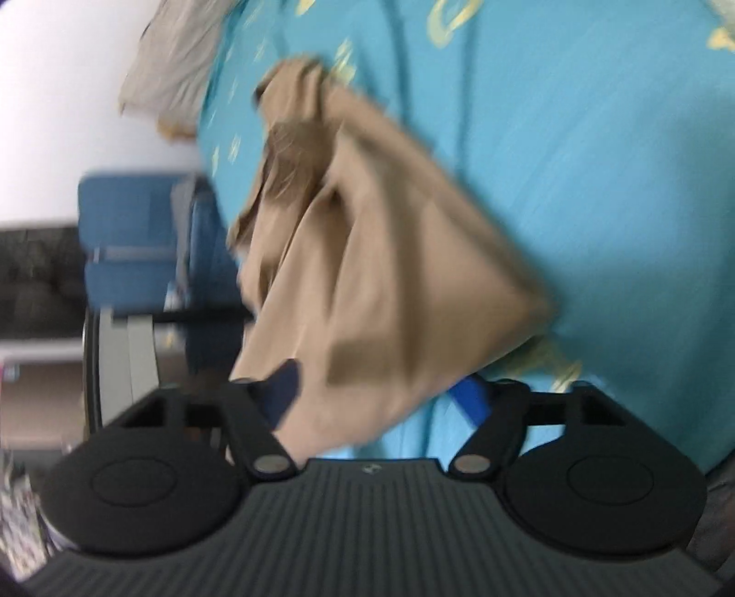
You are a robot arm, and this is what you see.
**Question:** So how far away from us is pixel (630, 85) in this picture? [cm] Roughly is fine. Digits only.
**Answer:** 10

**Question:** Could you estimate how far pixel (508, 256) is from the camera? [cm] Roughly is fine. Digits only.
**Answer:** 14

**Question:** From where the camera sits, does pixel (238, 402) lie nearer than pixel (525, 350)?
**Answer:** yep

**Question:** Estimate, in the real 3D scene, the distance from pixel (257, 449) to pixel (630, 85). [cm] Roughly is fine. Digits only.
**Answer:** 19

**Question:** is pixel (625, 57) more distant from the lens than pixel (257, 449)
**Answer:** yep

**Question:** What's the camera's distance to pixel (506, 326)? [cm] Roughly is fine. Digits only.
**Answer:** 12

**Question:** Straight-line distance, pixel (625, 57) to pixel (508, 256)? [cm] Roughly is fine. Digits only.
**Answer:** 12

